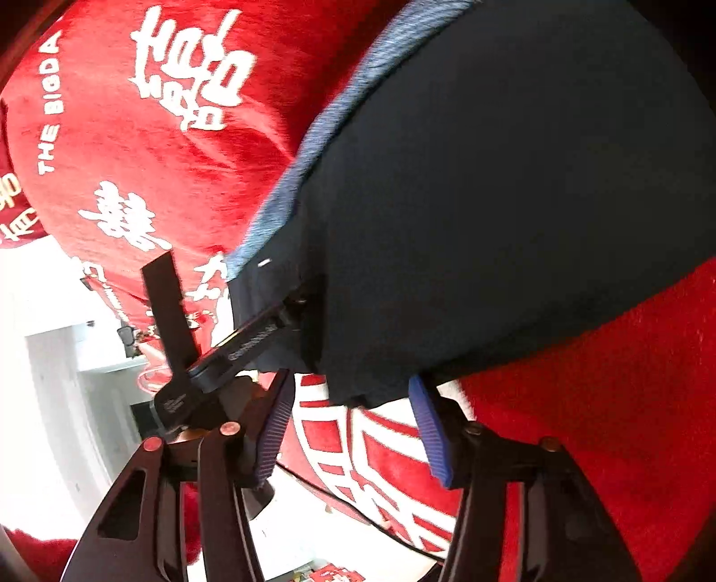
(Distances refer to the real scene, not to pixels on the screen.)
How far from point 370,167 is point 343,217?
0.127 feet

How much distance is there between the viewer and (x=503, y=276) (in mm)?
91

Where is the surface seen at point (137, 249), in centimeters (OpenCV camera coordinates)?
(-45.3, -11.7, 44.4)

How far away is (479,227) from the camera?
3.82 inches

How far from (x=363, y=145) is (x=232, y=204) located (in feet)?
0.933

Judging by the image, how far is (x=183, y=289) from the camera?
662mm

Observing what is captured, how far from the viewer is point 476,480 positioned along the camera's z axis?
2.19 inches

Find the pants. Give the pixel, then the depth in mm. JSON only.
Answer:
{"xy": [514, 201], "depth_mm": 82}

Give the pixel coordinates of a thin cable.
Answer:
(355, 510)

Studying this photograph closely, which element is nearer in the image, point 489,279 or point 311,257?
point 489,279

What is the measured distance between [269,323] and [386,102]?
0.147 m

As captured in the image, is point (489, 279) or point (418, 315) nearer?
point (489, 279)

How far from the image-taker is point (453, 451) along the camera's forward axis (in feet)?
0.231

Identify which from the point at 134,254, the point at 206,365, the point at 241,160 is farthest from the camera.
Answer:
the point at 134,254

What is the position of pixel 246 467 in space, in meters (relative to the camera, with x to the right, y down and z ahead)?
(-0.030, 0.046, 0.064)

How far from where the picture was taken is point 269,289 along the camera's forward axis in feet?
1.003

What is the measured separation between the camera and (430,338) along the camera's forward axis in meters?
0.123

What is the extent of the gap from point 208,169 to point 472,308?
0.335 metres

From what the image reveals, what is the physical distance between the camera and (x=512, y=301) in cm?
9.0
